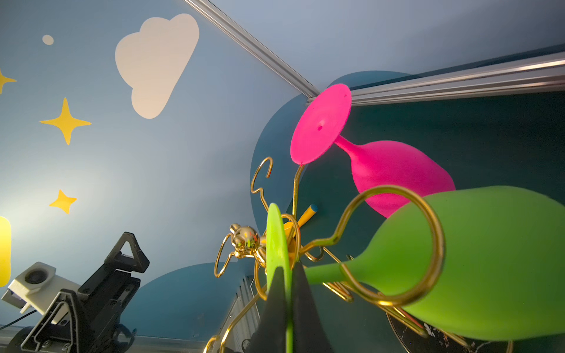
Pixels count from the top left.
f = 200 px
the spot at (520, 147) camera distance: 29.0 centimeters
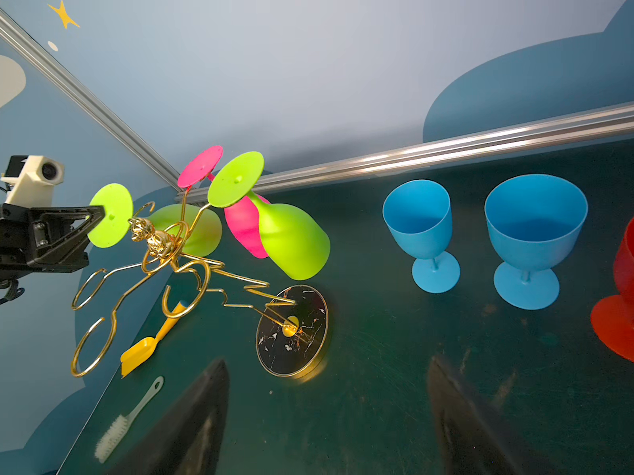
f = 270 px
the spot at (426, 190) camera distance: 35.8 centimeters
